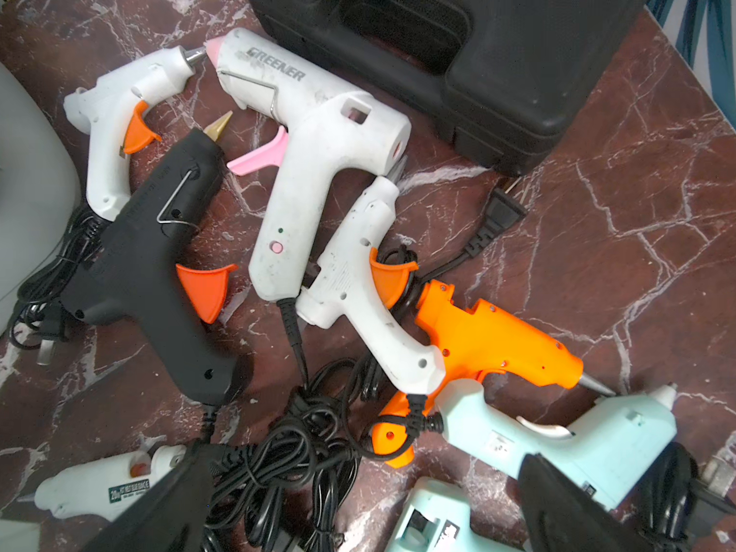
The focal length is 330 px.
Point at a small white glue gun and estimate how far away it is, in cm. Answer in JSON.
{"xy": [106, 110], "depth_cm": 24.9}
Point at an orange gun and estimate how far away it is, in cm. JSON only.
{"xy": [488, 342], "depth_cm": 20.1}
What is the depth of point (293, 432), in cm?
19.0
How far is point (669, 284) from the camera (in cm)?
21.4
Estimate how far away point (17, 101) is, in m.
0.219
